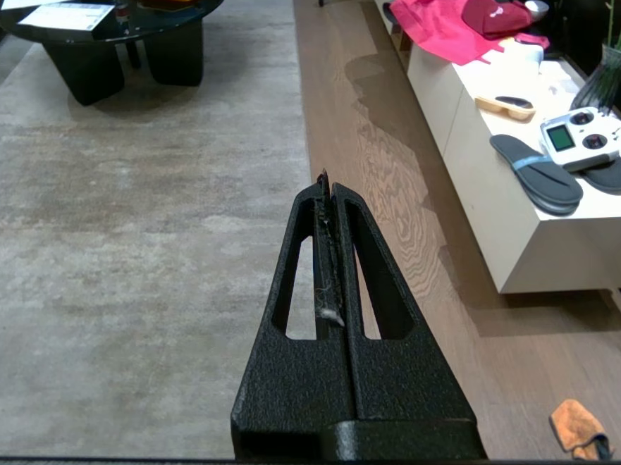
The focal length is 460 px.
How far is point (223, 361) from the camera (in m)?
1.20
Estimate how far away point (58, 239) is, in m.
1.48
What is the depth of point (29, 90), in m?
2.07
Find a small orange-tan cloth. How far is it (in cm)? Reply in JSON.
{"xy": [576, 428], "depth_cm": 104.7}
